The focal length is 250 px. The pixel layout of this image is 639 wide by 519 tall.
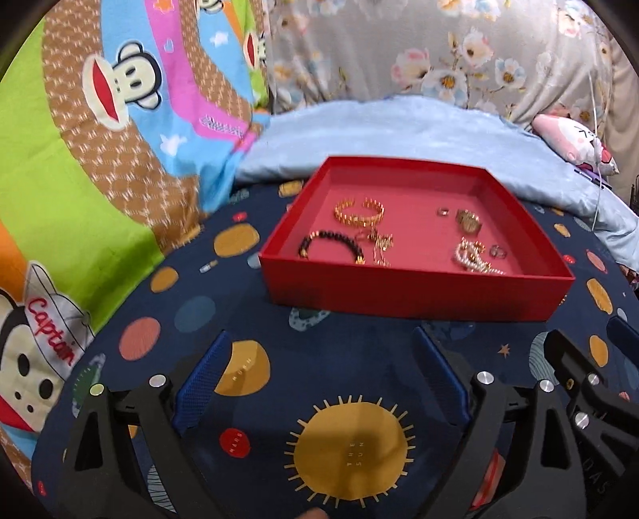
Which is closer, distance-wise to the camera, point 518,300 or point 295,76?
point 518,300

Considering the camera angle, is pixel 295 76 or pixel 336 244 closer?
pixel 336 244

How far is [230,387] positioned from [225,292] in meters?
0.093

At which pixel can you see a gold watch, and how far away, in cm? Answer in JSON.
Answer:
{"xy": [468, 220], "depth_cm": 23.8}

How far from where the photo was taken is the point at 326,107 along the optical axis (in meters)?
0.868

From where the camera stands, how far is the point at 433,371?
8.5cm

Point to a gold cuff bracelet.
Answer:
(360,214)

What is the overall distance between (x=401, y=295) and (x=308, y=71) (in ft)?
3.689

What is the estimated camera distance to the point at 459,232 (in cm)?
24.6

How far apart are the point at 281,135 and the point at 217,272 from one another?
0.414m

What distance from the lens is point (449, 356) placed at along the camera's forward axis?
0.081 meters

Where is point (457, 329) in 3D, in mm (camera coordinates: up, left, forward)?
(-51, -99, 151)

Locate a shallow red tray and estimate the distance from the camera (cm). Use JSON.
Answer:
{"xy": [415, 294], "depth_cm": 14.9}

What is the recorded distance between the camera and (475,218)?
0.780ft

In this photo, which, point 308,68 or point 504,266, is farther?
point 308,68

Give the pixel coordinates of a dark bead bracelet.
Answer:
[332,246]

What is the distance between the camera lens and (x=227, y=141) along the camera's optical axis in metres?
0.419

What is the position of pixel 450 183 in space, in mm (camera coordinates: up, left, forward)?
(112, -192, 313)

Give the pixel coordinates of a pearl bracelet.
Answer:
(473, 256)

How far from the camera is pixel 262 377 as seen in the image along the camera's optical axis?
143 mm

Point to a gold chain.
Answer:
(380, 244)

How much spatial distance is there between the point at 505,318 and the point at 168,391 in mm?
209

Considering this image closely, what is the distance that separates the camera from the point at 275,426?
0.117 m
